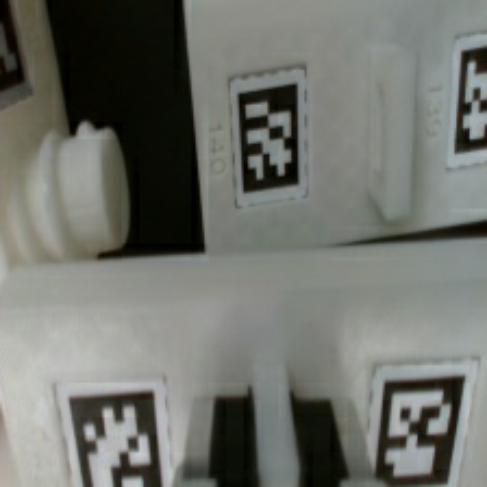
What's the camera's distance to the tag near x=266, y=131 in cm? Round it. approx. 12 cm
Pick the farther one: the tagged white panel near x=109, y=348 or the handle near x=388, y=131. the handle
In this image, is the handle near x=388, y=131 narrower than 3 cm? (yes/no) yes
From where this photo was taken, how far away is the round knob near x=77, y=185 in cm? Round it. approx. 9 cm
